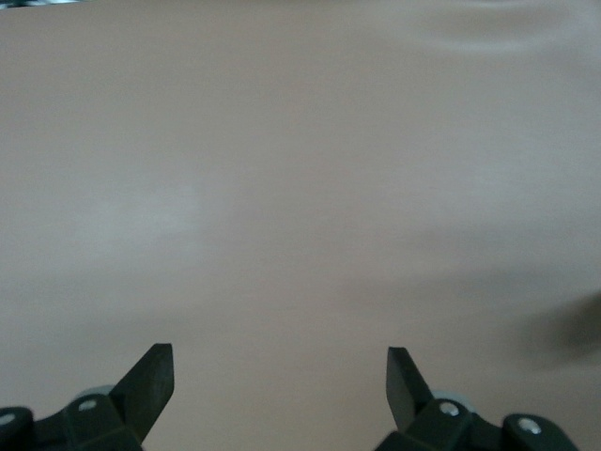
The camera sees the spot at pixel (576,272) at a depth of 20.1 inches.
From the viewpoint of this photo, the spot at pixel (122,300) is 20.5 inches away.
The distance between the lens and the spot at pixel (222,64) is 20.0 inches.
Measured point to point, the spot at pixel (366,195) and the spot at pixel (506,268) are 8.8 inches apart.
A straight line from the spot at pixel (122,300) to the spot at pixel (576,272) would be 25.5 inches long.
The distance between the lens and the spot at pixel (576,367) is 20.1 inches.
